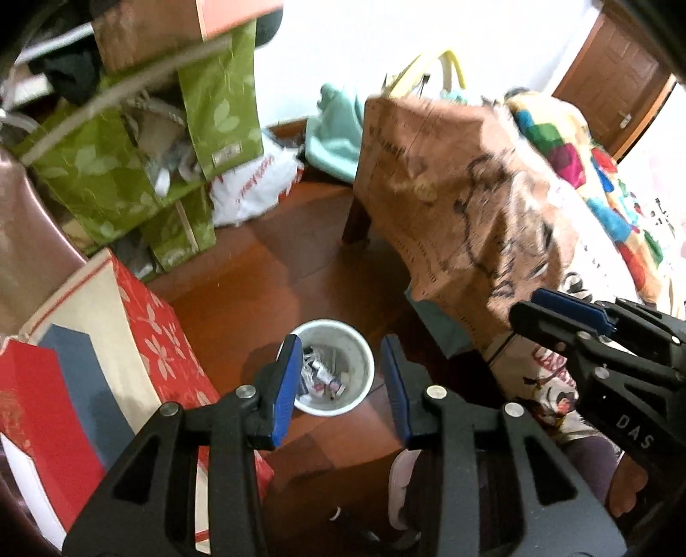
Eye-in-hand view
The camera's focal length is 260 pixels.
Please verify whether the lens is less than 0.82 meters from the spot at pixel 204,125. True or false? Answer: True
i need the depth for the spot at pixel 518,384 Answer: It's roughly 36.2 centimeters from the lens.
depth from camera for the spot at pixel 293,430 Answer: Around 56.2 centimeters.
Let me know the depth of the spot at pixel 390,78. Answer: Approximately 95.0 centimeters.
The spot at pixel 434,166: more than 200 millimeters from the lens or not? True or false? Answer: True
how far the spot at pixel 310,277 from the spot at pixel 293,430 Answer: That's roughly 42.1 centimeters.
